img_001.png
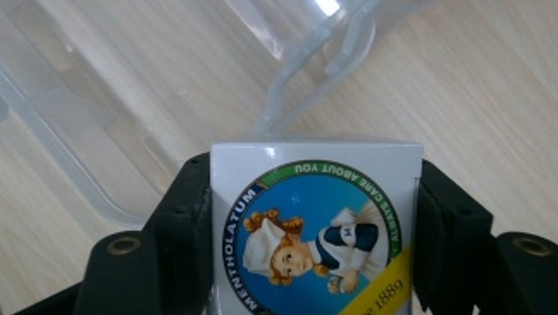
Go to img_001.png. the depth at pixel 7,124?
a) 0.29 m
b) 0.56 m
a
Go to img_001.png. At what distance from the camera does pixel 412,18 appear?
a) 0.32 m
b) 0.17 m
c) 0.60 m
a
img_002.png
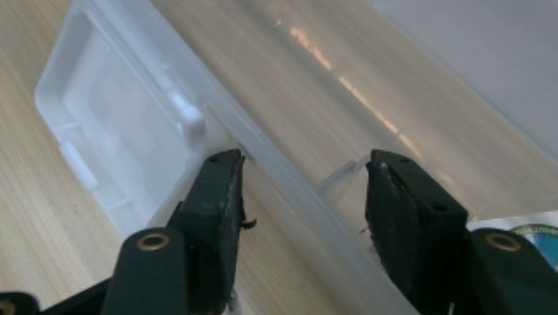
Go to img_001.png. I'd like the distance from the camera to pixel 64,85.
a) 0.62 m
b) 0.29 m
b
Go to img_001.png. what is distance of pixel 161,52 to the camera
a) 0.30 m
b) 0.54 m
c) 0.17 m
a
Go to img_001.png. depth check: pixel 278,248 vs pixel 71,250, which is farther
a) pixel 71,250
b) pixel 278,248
a
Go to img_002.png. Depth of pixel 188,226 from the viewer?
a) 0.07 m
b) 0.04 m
a
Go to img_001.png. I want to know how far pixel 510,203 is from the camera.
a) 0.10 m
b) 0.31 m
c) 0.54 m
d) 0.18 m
b
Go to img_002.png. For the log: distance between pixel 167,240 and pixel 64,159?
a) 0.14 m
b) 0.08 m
a
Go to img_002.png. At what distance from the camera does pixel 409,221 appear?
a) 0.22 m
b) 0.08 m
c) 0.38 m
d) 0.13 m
b
